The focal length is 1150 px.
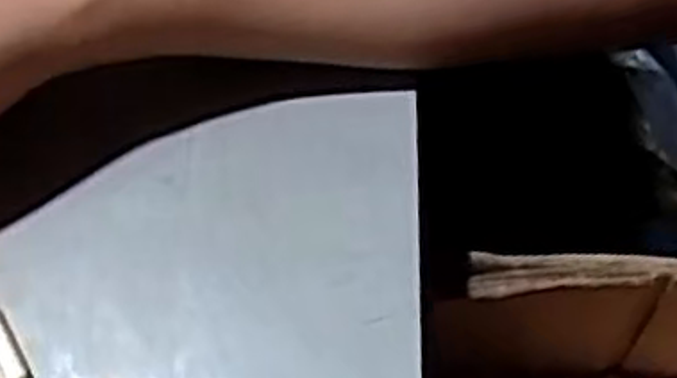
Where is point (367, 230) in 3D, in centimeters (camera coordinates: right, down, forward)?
(0.9, 1.4, 37.9)

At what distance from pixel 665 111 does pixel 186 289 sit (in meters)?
0.510

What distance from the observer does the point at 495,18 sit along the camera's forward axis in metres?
0.385

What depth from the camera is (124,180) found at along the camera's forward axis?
0.392 metres

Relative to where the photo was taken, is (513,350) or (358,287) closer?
(358,287)

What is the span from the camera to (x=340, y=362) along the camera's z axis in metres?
0.359

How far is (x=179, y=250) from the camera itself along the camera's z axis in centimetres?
37.8

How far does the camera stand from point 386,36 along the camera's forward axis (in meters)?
0.382

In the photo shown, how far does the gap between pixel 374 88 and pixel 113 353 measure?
0.124m

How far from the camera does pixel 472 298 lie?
1.338ft

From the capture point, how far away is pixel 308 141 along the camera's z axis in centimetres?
39.3

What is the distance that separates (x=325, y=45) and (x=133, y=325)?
0.110m

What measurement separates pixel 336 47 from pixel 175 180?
0.230 feet

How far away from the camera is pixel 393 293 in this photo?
36.6 cm

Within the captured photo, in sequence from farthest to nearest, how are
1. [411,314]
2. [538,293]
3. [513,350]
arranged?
[513,350] → [538,293] → [411,314]

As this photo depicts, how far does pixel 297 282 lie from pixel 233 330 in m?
0.026

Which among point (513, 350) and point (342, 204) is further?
point (513, 350)

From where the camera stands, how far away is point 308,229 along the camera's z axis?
38.1 cm

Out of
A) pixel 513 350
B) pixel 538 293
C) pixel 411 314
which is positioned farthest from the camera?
pixel 513 350

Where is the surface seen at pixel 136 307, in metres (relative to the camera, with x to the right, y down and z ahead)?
(-0.064, 0.038, 0.371)

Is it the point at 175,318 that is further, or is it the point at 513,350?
the point at 513,350

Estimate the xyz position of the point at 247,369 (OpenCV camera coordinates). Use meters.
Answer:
(-0.028, 0.057, 0.361)
